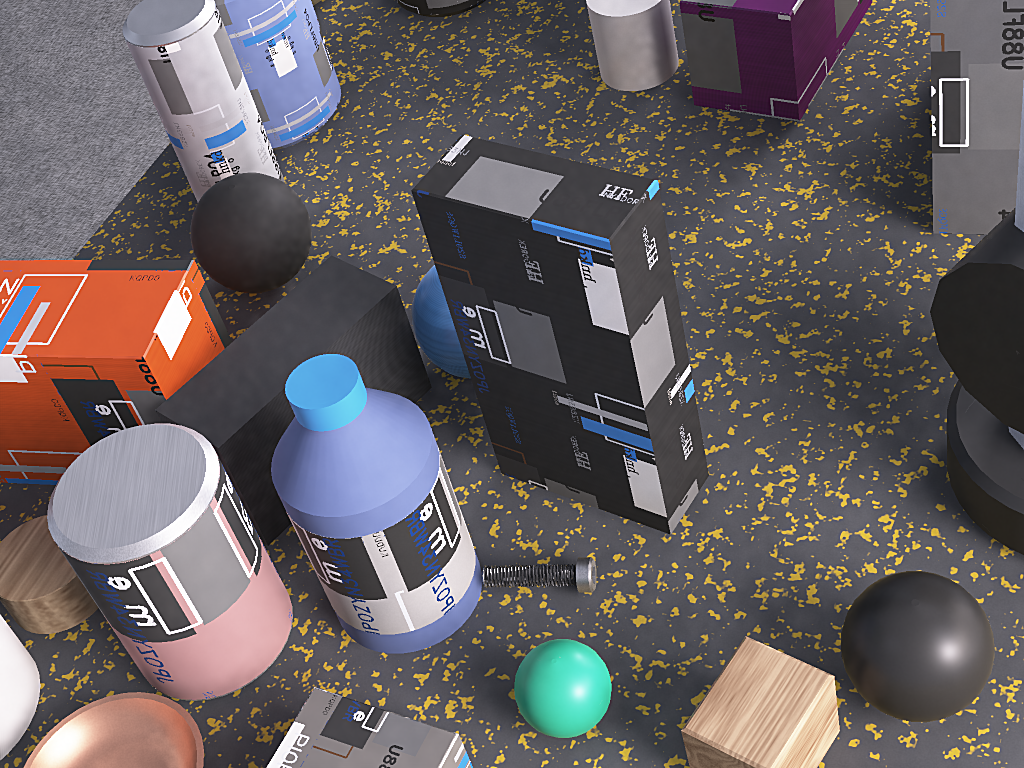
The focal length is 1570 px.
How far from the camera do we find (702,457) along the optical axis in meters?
0.716

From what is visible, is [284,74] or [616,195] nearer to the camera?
[616,195]

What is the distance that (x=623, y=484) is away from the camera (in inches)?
27.59

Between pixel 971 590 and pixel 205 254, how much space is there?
436mm

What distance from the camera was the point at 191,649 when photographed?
2.189 feet

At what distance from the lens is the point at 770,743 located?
58.1 centimetres

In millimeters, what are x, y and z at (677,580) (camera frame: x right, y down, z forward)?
(73, 87, 692)

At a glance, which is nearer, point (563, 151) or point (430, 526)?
point (430, 526)

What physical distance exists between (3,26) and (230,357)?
2357mm

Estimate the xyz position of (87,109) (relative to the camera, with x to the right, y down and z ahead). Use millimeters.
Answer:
(-708, -458, 2616)

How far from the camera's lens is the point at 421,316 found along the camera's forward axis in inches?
30.34

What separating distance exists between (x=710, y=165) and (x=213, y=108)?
280mm

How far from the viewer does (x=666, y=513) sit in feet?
2.292

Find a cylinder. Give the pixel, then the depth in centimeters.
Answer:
(40, 581), 73.1 centimeters

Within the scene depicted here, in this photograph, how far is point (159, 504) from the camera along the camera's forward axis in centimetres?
63.4

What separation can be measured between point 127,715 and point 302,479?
0.148m

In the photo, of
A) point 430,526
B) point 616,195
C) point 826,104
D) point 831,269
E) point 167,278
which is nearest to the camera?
point 616,195

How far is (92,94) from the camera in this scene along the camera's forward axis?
2645 millimetres
